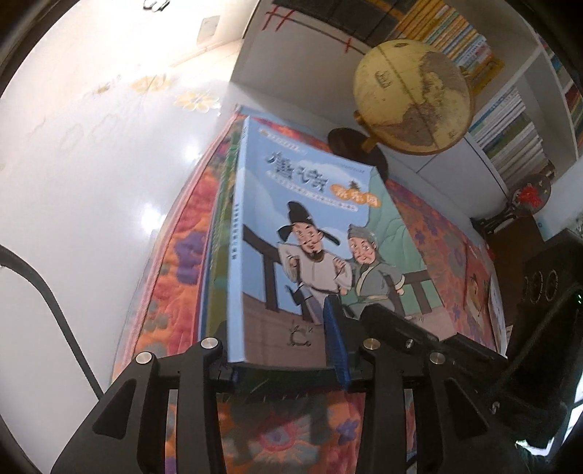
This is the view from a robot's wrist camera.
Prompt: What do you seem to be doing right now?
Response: I seem to be gripping a picture book to pick it up or put it down.

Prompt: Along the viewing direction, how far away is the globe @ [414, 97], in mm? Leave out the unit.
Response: 198

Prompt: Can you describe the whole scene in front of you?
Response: My black gripper is at an illustrated book with two cartoon figures on its cover, which rests on a patterned, mostly red cloth. Behind it stands an old-looking globe, with rows of books toward the upper right. A plain, pale surface fills the left side of the view.

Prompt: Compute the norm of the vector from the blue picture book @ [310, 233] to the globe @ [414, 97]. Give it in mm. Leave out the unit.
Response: 224

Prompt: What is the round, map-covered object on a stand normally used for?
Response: It is normally used for looking up countries, continents and oceans on a model of the Earth.

